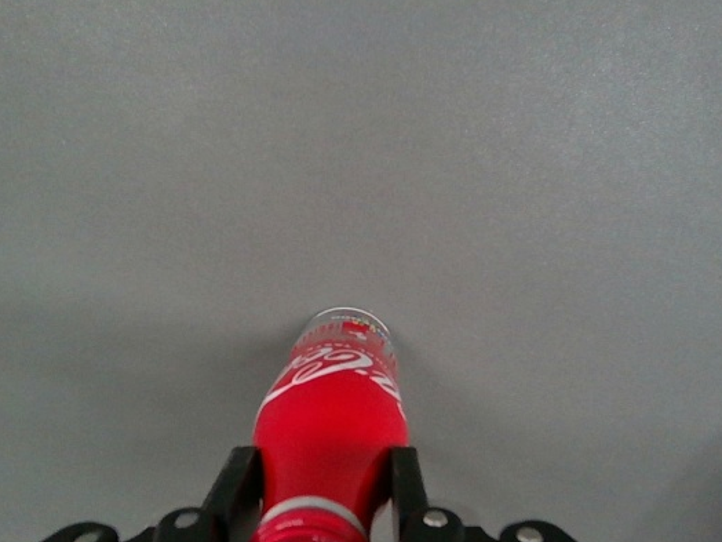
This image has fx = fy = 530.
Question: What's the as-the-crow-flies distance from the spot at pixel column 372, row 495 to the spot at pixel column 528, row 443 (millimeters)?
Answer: Around 184 mm, point to point.

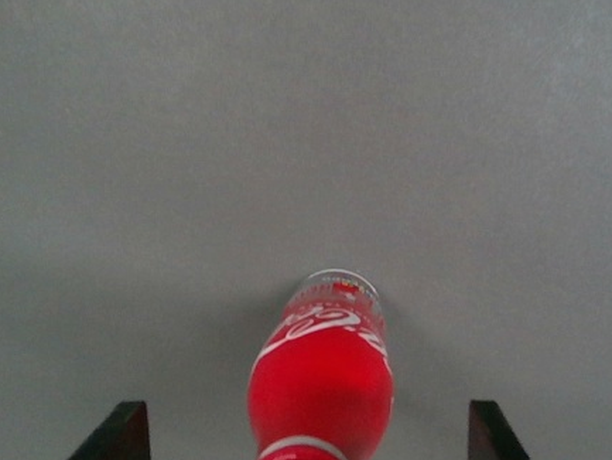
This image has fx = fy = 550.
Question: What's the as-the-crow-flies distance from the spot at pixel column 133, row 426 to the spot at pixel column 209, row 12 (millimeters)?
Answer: Around 226 mm, point to point.

